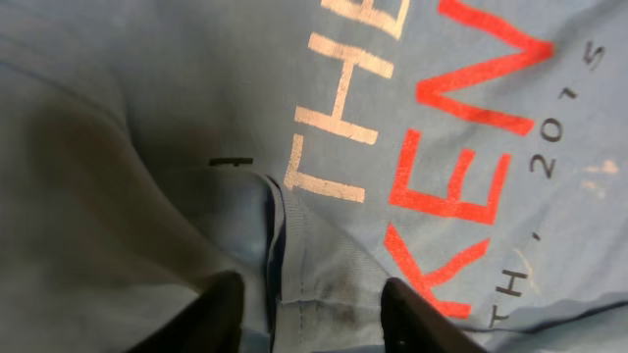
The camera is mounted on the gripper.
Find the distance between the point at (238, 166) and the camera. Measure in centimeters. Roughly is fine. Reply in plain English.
From the lens, the point at (238, 166) is about 11 centimeters away.
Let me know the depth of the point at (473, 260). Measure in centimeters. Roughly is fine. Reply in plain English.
From the viewpoint of this photo, the point at (473, 260) is 14 centimeters away.
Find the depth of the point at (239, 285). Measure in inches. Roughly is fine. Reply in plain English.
From where the picture was taken, the point at (239, 285) is about 4 inches away.
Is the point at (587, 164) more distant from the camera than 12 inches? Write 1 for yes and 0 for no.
0
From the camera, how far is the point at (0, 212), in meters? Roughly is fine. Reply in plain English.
In this image, the depth of the point at (0, 212) is roughly 0.09 meters.
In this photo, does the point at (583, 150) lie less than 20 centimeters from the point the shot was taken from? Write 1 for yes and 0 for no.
1
